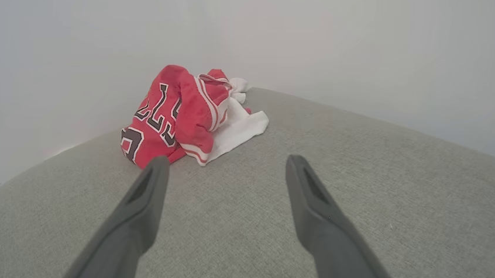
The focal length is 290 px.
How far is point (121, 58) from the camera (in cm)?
92.2
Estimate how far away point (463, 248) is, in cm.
21.1
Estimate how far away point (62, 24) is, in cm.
79.5
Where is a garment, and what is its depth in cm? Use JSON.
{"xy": [185, 109], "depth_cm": 35.9}
